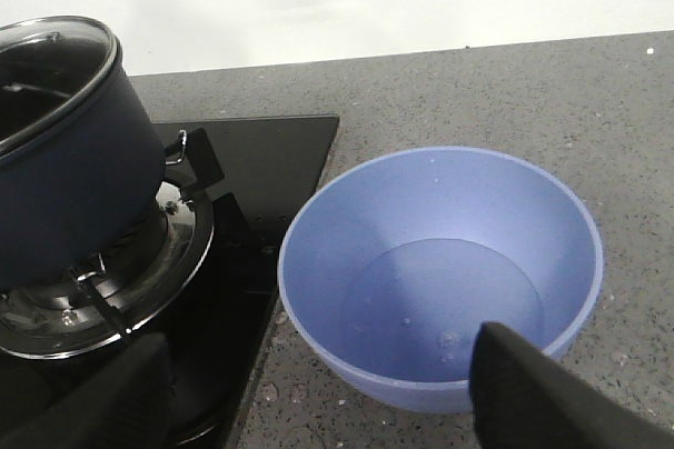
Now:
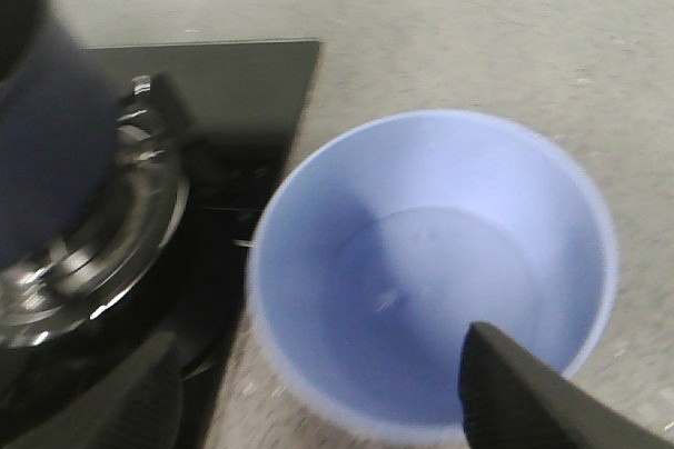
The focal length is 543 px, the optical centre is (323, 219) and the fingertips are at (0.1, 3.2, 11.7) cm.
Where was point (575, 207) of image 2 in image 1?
[570, 223]
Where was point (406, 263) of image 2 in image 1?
[418, 286]
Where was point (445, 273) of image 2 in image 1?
[455, 293]
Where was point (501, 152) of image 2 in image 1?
[501, 181]
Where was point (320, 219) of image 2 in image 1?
[338, 243]
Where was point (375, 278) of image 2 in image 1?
[389, 298]
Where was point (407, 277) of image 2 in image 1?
[420, 297]
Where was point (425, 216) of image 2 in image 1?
[435, 246]
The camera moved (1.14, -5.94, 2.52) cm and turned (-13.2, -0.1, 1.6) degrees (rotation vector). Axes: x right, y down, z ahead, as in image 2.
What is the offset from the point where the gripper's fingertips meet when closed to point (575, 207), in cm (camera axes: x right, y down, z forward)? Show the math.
In image 1: (570, 223)
Lens distortion: small
With the camera's turn undone = (570, 223) rotated by (13.2, 0.1, -1.6) degrees = (576, 89)
Disparity in y = 89 - 207 = -118 px
Pixels from centre = 89 - 219 = -130 px
Depth = (focal length · move down - pixels from centre · move ahead) / disparity = (543 · (-5.94) - (-130) · 2.52) / (-118) = (-3225.42 - (-327.6)) / (-118) = -2897.82 / (-118) = 24.6 cm
Right of the camera = (x - centre x) · depth / focal length = (575 - 323) · 24.6 / 543 = 11.4 cm
Down from the camera = (y - centre y) · depth / focal length = (207 - 219) · 24.6 / 543 = -0.5 cm
From the fingertips = (right, down, depth) - fingertips = (11.4, -0.5, 24.6) - (0.1, 3.2, 11.7) = (11.3, -3.7, 12.9) cm
Would closing now pinch that exact spot? no
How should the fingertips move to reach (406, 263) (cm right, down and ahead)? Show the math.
In image 1: (418, 286)
Lens distortion: small
With the camera's turn undone = (418, 286) rotated by (13.2, 0.1, -1.6) degrees = (419, 158)
Disparity in y = 158 - 263 = -105 px
Pixels from centre = 158 - 219 = -61 px
Depth = (focal length · move down - pixels from centre · move ahead) / disparity = (543 · (-5.94) - (-61) · 2.52) / (-105) = (-3225.42 - (-153.72)) / (-105) = -3071.7 / (-105) = 29.3 cm
Right of the camera = (x - centre x) · depth / focal length = (406 - 323) · 29.3 / 543 = 4.5 cm
Down from the camera = (y - centre y) · depth / focal length = (263 - 219) · 29.3 / 543 = 2.4 cm
From the fingertips = (right, down, depth) - fingertips = (4.5, 2.4, 29.3) - (0.1, 3.2, 11.7) = (4.4, -0.8, 17.6) cm
Would closing now pinch that exact spot? no
